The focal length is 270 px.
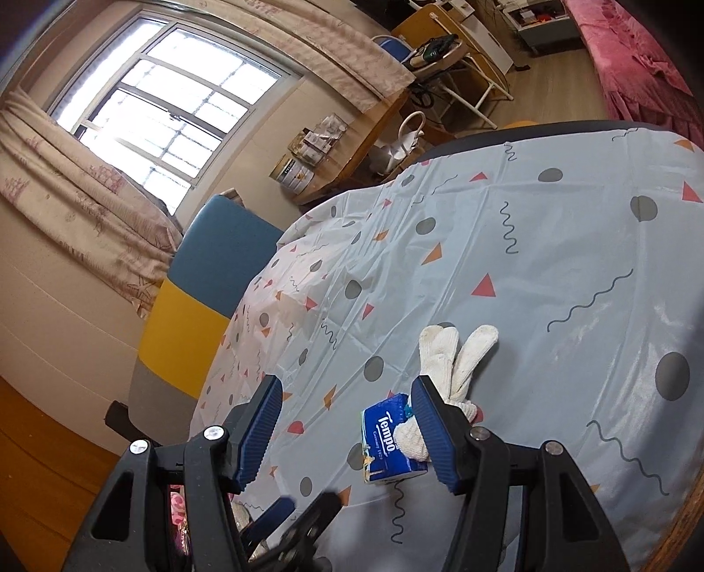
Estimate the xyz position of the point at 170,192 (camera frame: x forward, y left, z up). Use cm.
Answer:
(104.9, 87.0, 57.4)

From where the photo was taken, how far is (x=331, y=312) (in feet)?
1.367

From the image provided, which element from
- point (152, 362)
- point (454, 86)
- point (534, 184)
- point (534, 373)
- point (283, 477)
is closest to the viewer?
point (534, 373)

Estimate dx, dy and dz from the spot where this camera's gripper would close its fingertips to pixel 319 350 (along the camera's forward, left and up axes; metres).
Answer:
(0.277, 0.041, -0.029)

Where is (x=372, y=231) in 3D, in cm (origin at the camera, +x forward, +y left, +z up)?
(44.7, -4.6, 13.0)

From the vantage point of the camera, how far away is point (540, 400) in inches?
5.64

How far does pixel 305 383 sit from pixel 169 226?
0.966 meters

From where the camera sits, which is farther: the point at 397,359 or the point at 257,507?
the point at 257,507

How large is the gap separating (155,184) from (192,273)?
630 millimetres

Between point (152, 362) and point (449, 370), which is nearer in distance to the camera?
point (449, 370)

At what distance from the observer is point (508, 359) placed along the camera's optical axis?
0.180 meters

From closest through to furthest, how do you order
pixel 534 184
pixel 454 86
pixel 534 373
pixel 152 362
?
pixel 534 373
pixel 534 184
pixel 152 362
pixel 454 86

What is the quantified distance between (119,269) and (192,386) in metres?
0.605

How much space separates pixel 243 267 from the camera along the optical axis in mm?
917

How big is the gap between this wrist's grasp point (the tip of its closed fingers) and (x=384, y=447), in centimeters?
11.2

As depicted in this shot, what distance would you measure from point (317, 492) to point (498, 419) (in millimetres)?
226

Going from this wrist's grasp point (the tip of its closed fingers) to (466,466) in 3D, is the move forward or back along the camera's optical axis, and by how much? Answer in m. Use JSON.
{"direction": "back", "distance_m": 0.067}

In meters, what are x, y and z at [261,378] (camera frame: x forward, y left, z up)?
(0.524, 0.174, -0.145)

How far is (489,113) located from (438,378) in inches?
68.21

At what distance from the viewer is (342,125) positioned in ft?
3.663

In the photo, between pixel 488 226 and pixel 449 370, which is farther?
pixel 488 226

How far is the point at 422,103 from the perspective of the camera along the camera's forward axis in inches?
45.53

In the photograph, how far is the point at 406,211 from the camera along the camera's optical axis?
390mm

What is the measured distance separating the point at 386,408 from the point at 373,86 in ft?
4.601

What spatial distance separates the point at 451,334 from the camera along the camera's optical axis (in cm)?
21.5

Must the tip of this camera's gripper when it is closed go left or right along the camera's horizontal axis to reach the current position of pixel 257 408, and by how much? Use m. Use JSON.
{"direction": "left", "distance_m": 0.033}

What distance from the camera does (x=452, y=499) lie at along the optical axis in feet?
0.505
